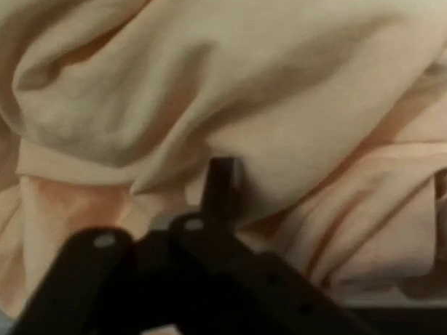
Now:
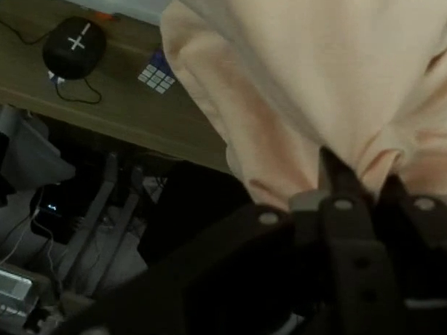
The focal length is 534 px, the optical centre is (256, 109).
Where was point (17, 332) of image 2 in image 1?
out of view
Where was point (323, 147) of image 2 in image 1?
moved
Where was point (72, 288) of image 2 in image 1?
out of view
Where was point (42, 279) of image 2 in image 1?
out of view
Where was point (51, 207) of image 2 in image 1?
out of view
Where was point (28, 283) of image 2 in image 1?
out of view
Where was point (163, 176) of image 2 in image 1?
out of view
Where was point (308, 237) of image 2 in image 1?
on the gripper
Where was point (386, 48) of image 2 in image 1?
out of view
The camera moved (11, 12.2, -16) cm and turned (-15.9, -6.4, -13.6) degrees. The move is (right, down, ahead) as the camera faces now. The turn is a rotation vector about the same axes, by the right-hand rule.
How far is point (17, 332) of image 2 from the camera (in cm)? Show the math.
Match in image 1: out of view, so can't triangulate
Estimated depth: about 260.8 cm
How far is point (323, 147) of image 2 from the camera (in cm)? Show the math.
Match in image 1: it moved, so can't triangulate
Estimated depth: about 15.8 cm
